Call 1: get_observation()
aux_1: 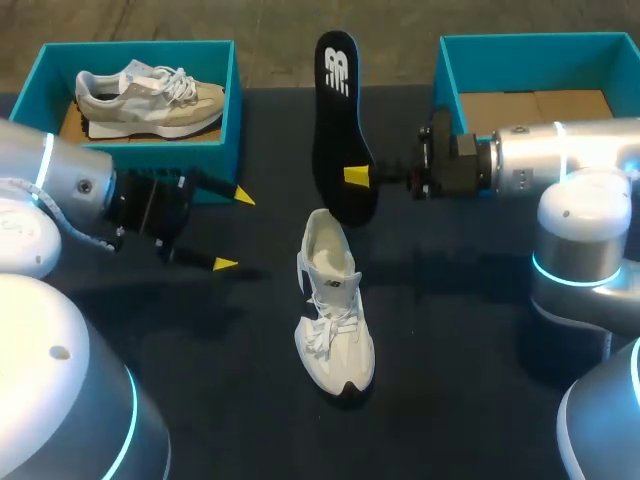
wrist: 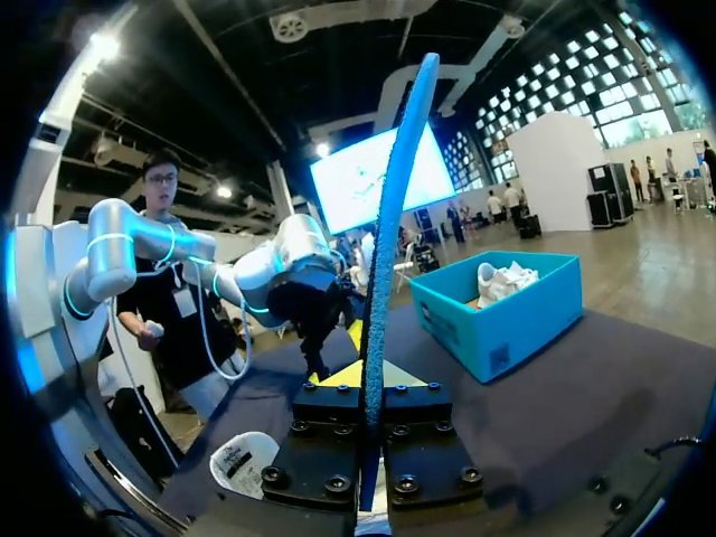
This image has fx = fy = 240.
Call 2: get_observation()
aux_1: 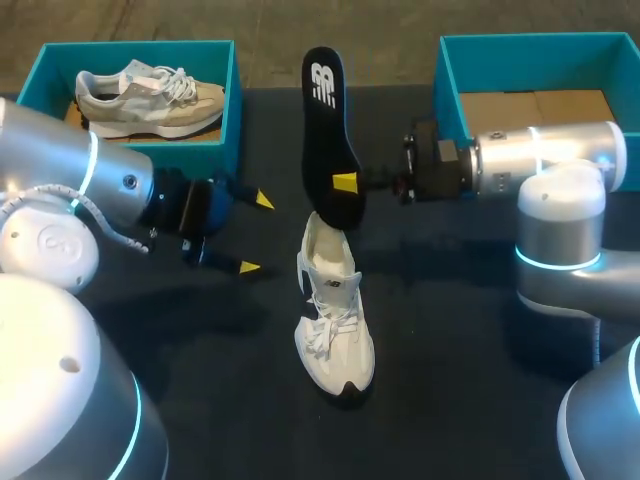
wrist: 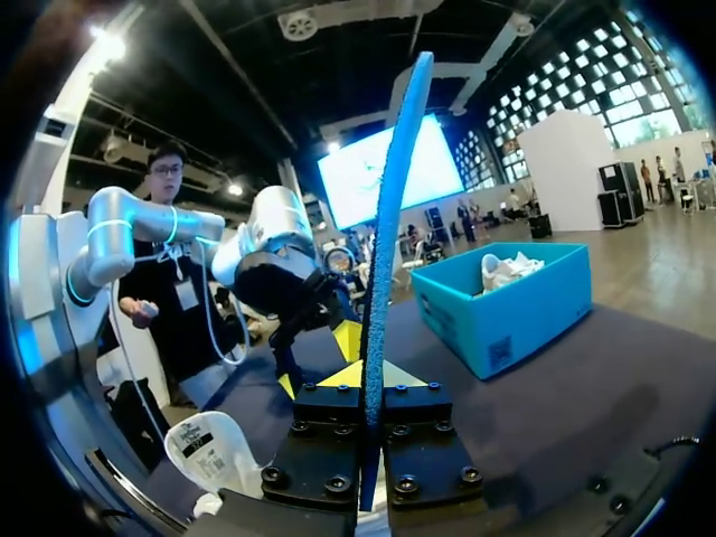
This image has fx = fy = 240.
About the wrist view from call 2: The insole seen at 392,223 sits 0.2ft from the camera.
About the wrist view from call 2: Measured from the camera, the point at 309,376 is 1.7ft away.
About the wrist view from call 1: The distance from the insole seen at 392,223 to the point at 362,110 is 21.0ft.
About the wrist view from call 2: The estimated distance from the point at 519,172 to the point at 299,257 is 22.3ft.
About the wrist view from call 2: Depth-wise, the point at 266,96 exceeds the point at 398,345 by 9.8ft.
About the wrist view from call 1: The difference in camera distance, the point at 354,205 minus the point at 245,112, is -6.1ft.
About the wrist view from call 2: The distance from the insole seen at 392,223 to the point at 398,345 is 1.7ft.
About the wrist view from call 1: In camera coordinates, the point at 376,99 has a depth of 15.2ft.
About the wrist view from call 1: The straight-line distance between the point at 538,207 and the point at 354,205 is 17.1ft.
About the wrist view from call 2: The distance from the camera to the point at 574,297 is 1.0ft.
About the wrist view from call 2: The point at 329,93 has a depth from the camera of 13.3ft.
